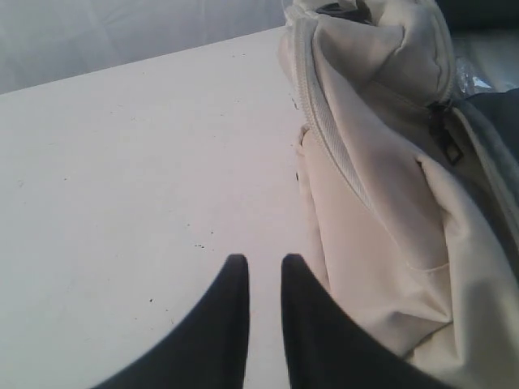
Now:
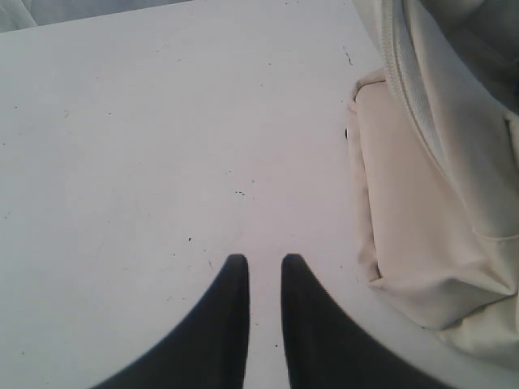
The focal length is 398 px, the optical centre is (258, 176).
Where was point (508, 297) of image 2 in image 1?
[448, 324]
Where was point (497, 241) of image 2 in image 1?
[427, 272]
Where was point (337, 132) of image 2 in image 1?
[290, 175]
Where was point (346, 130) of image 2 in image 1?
[297, 173]
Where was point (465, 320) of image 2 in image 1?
[416, 350]
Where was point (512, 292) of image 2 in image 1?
[449, 320]
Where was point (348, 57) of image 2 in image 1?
[293, 103]
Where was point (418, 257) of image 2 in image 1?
[368, 292]
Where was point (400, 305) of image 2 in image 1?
hidden
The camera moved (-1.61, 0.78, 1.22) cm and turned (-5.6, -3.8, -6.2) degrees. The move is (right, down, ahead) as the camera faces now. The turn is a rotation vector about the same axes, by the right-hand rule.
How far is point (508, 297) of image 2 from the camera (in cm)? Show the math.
Same point in image 1: (448, 324)
Lens distortion: small
Corrected for the turn = (448, 324) rotated by (5.6, 3.8, 6.2) degrees = (459, 306)
Shift in x = 459 − 508 = -49 px
Pixels from centre = 459 − 258 = 201 px
Depth = (focal length × move right − pixels from centre × move ahead) ÷ shift = (398 × (-1.61) − 201 × 1.22) ÷ (-49) = (-640.78 − 245.22) ÷ (-49) = -886 ÷ (-49) = 18.1 cm
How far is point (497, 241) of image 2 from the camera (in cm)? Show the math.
Same point in image 1: (427, 272)
Lens distortion: small
Corrected for the turn = (427, 272) rotated by (5.6, 3.8, 6.2) degrees = (446, 253)
Shift in x = 446 − 497 = -51 px
Pixels from centre = 446 − 258 = 188 px
Depth = (focal length × move right − pixels from centre × move ahead) ÷ shift = (398 × (-1.61) − 188 × 1.22) ÷ (-51) = (-640.78 − 229.36) ÷ (-51) = -870.14 ÷ (-51) = 17.1 cm
